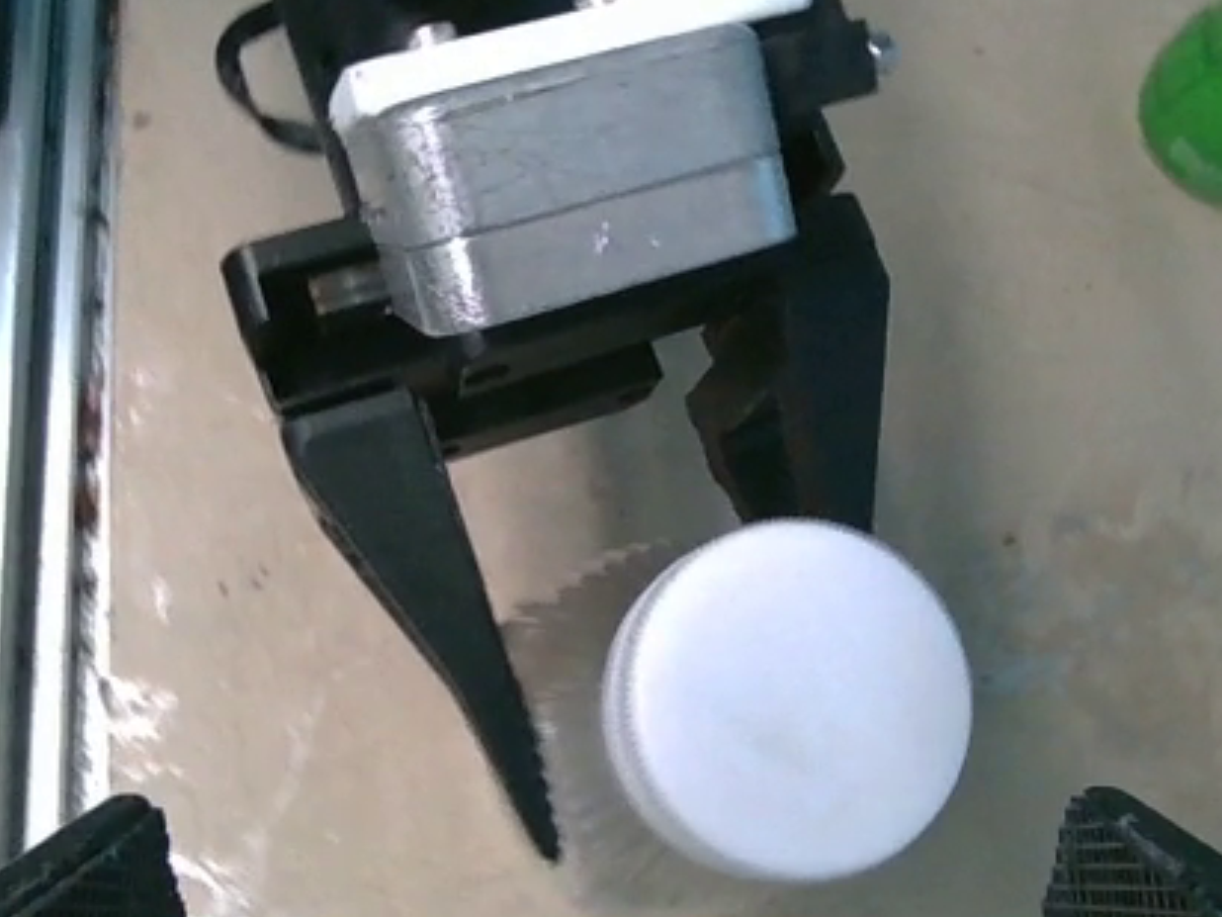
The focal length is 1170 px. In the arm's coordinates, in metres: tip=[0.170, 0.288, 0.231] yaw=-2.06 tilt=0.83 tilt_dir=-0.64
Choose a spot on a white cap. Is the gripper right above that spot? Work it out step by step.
White cap: at (787, 672)
Going straight down, the gripper lands at: (479, 860)
Gap right in the image ≈ 0.022 m
Gap up in the image ≈ 0.018 m
Image right, in the arm's axes = (cos(yaw), sin(yaw)) = (cos(-2.06), sin(-2.06)) = (-0.470, -0.883)
Image up, in the arm's axes = (-sin(yaw), cos(yaw)) = (0.883, -0.470)
Move = gap right × image right + gap up × image up = 0.022 × (-0.470, -0.883) + 0.018 × (0.883, -0.470) = (0.006, -0.028) m
Goal = tip + move = (0.170, 0.288) + (0.006, -0.028) = (0.176, 0.260) m
Length of the move = √(0.006² + (-0.028)²) = 0.029 m
Lined up (within 0.02 m)? 0.029 ≥ 0.02, so no
